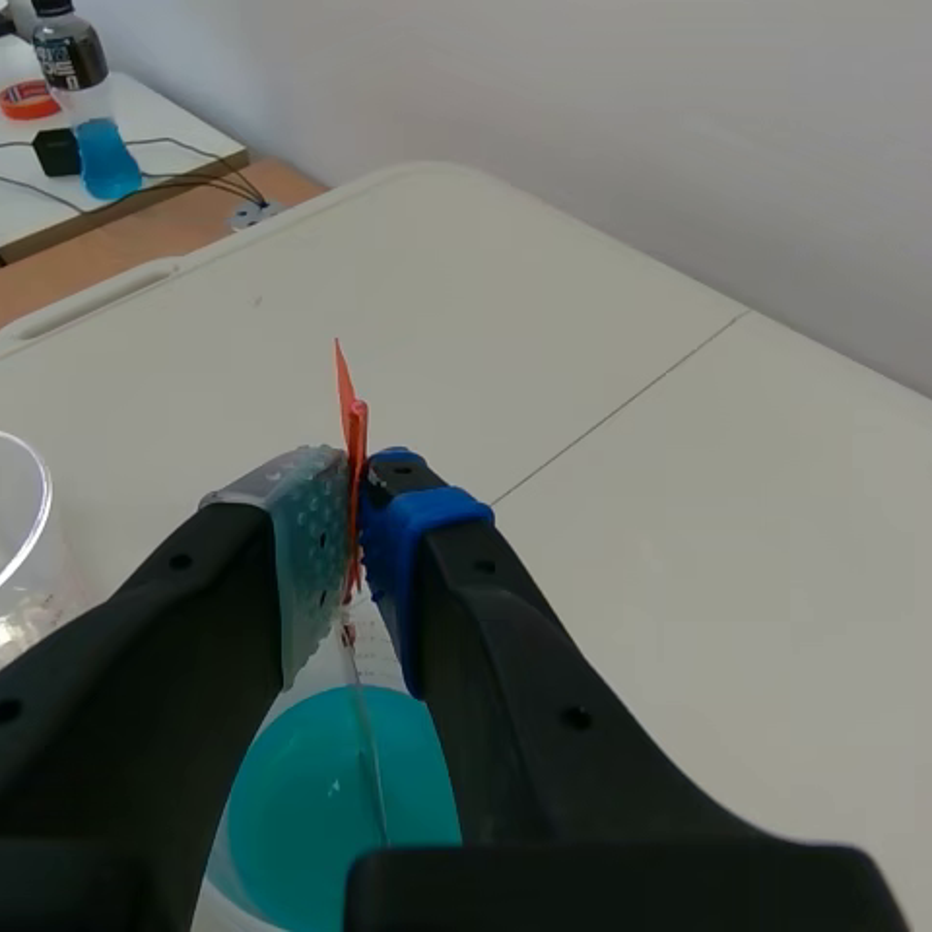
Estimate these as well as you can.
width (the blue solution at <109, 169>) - 59 millimeters
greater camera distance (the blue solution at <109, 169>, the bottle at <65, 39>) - the blue solution
